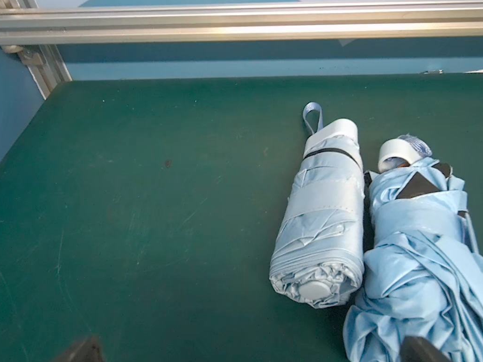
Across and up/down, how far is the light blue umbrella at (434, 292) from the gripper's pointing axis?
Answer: right by 9.6 cm / down by 4.0 cm
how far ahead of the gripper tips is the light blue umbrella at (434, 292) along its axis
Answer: around 5.6 cm
